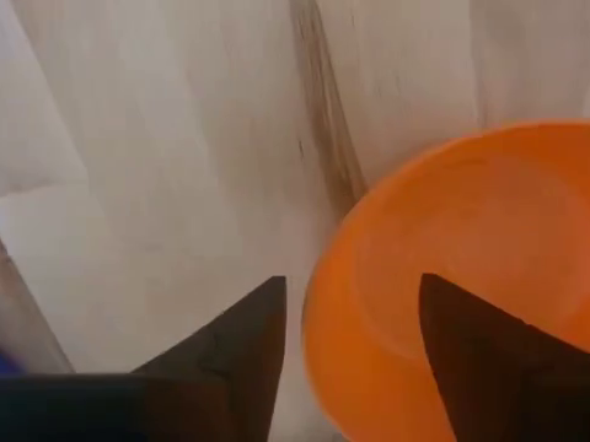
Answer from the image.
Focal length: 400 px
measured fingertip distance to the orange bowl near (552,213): 73 mm
